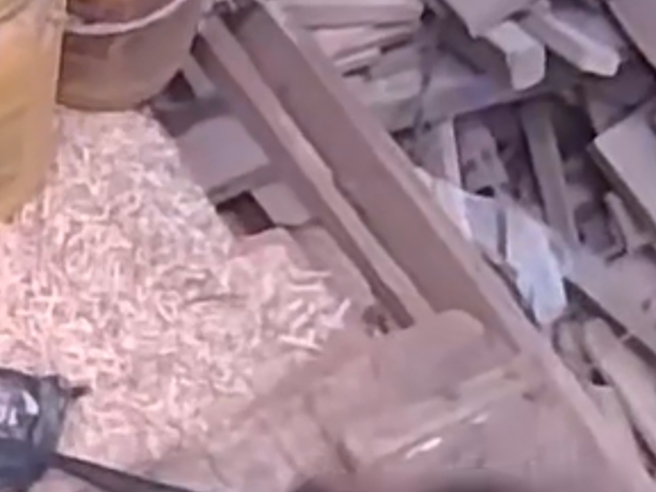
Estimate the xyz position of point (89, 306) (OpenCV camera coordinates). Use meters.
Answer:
(-0.164, 0.042, 0.878)

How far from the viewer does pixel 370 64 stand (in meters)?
1.41

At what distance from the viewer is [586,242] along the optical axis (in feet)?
5.76

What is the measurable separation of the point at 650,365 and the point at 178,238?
893 millimetres

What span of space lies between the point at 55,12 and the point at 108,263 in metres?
0.19

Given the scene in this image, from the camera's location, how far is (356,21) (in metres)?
1.35

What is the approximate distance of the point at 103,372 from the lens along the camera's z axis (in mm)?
853

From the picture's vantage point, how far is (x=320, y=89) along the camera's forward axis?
1097mm

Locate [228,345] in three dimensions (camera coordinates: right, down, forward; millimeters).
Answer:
(-69, 69, 892)

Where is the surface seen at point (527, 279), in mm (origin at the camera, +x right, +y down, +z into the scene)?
(233, 40, 1580)

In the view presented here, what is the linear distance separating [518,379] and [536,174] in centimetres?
86.3

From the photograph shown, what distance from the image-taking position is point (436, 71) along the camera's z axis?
1444 millimetres

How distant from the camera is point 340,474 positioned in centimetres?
81.2

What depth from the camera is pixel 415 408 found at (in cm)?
85.1

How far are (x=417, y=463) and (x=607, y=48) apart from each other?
71.5 centimetres

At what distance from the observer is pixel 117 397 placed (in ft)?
2.78

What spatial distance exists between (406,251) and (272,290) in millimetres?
135

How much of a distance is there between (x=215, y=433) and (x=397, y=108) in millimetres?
697
